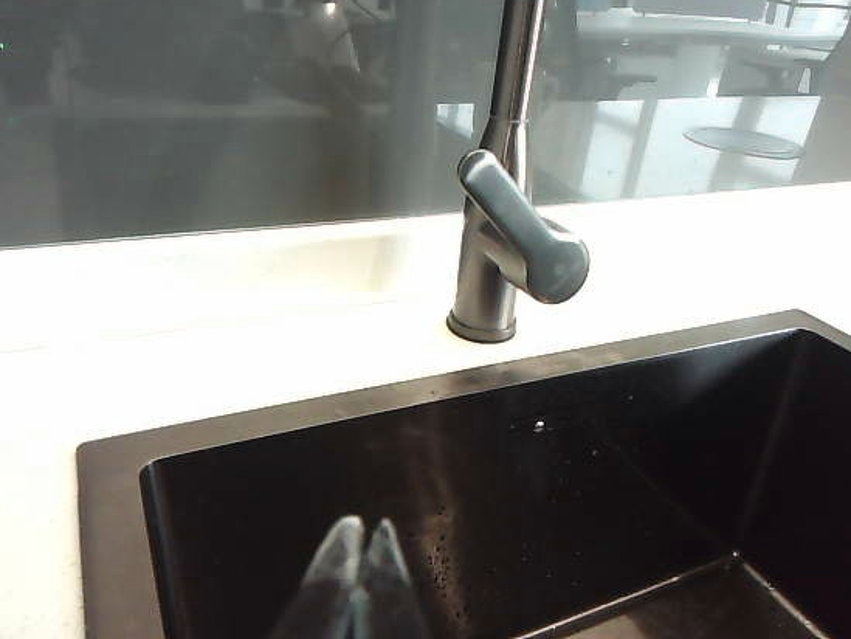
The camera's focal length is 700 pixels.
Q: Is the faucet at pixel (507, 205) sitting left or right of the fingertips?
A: right
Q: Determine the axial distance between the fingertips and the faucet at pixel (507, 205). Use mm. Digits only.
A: 261
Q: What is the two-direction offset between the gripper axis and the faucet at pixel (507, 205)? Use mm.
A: right 43, then down 64
